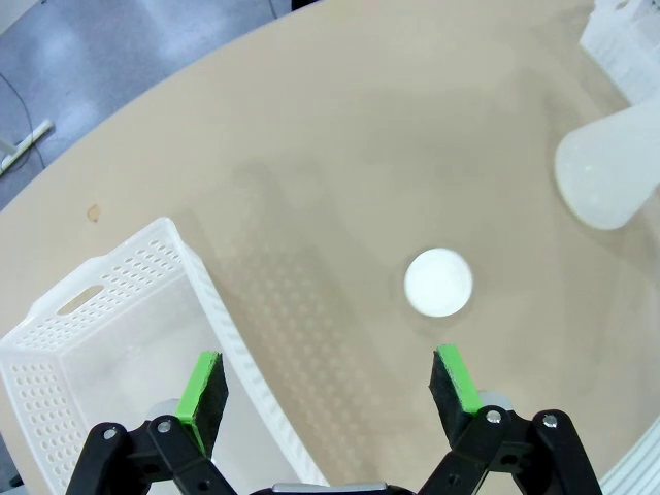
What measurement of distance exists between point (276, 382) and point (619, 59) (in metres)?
0.505

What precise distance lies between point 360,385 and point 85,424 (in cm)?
25.5

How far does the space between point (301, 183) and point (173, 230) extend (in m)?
0.121

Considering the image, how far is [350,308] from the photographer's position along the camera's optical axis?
0.289 m

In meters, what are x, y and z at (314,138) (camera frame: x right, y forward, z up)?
(-0.013, 0.321, 0.102)

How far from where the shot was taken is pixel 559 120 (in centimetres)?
32.0

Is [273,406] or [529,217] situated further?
[529,217]

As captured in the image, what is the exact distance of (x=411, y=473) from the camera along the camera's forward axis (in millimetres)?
258

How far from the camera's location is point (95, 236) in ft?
1.015

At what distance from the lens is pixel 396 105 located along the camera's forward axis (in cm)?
32.6

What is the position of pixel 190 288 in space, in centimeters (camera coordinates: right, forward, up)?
(-11.4, 29.4, -2.8)

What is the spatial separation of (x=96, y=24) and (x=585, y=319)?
2334 millimetres

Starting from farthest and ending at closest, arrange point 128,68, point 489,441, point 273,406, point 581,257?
1. point 128,68
2. point 581,257
3. point 273,406
4. point 489,441

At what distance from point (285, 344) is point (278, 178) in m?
0.139

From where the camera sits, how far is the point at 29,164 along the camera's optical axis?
1325 millimetres

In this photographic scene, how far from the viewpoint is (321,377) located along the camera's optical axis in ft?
0.909

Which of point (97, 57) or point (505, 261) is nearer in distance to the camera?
point (505, 261)

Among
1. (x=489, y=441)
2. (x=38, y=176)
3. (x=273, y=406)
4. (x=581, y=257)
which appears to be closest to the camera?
(x=489, y=441)

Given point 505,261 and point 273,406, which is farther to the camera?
point 505,261

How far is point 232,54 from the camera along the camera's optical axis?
1.144ft

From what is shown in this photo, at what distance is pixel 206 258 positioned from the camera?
30.1 cm

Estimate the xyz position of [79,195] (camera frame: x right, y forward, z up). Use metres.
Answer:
(-0.254, 0.320, 0.060)

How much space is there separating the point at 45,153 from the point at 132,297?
162.7cm
